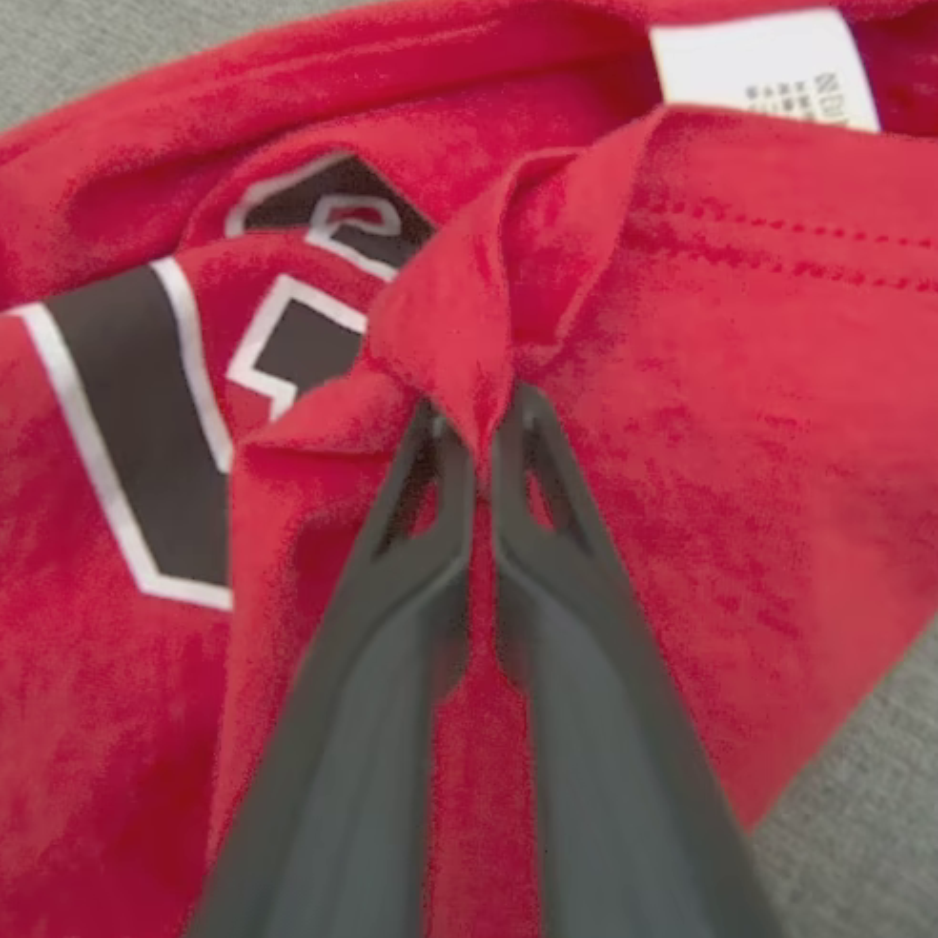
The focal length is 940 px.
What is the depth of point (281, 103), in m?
0.119
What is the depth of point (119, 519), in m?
0.113
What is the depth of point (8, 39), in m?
0.219
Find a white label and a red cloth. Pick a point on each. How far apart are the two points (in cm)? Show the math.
White label: pixel (769, 69), depth ≈ 12.0 cm
Red cloth: pixel (847, 286), depth ≈ 11.8 cm
Offset in the image plane ≈ 2.9 cm
Depth offset = 12.0 - 11.8 = 0.2 cm
Straight-line distance = sqrt(offset in the image plane^2 + depth offset^2) = sqrt(2.9^2 + 0.2^2) = 2.9 cm
